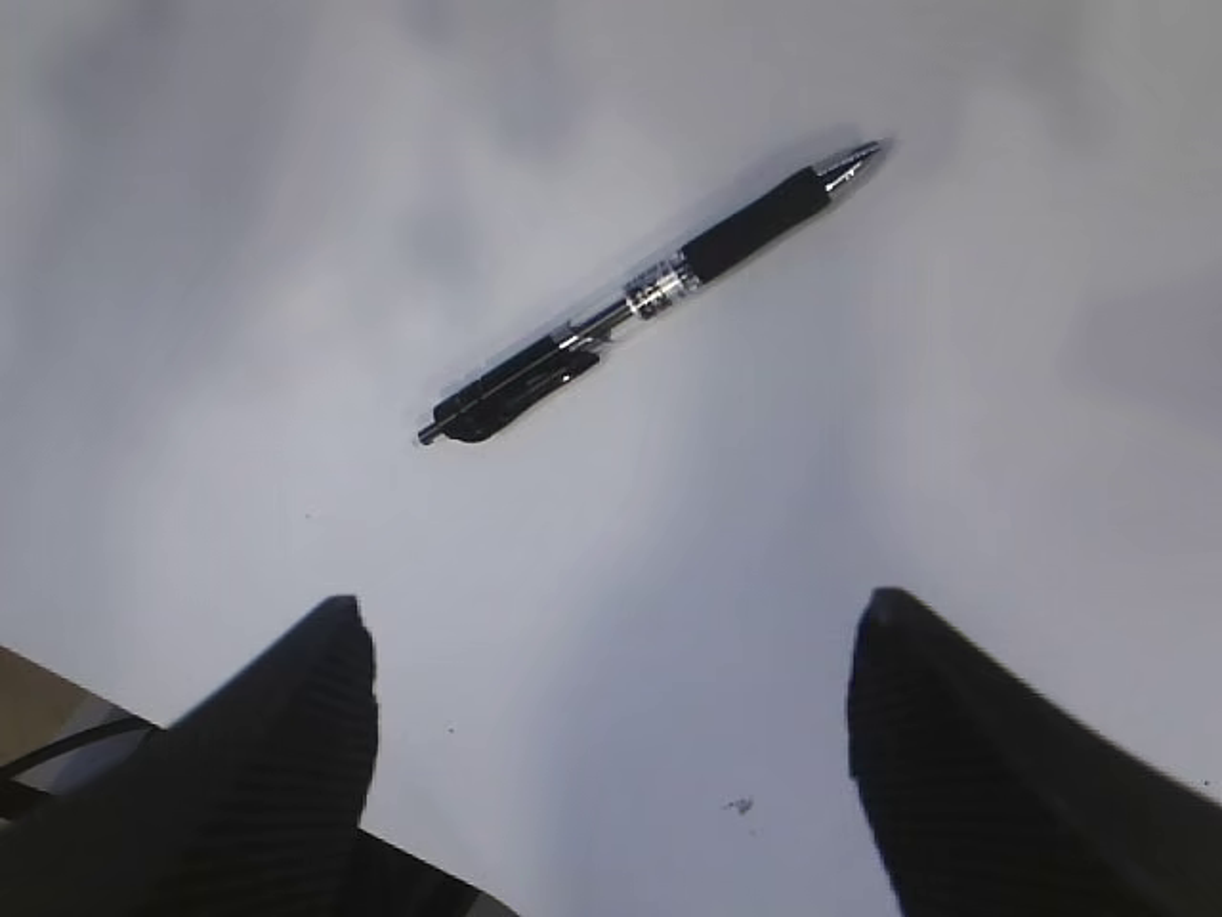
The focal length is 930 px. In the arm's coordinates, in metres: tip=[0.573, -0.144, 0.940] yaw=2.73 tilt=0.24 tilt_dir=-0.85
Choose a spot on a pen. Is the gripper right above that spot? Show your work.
Pen: at (472, 415)
Where the gripper would land: (710, 349)
Offset right in the picture ≈ -0.065 m
Offset up in the picture ≈ -0.019 m
Picture right, in the arm's axes = (cos(yaw), sin(yaw)) = (cos(2.73), sin(2.73)) = (-0.916, 0.400)
Picture up, in the arm's axes = (-sin(yaw), cos(yaw)) = (-0.400, -0.916)
Move = offset right × picture right + offset up × picture up = -0.065 × (-0.916, 0.400) + (-0.019) × (-0.400, -0.916) = (0.067, -0.009) m
New position = tip + move = (0.573, -0.144) + (0.067, -0.009) = (0.640, -0.153) m
Length of the move = √(0.067² + (-0.009)²) = 0.068 m
Lined up (within 0.02 m)? 0.068 ≥ 0.02, so no
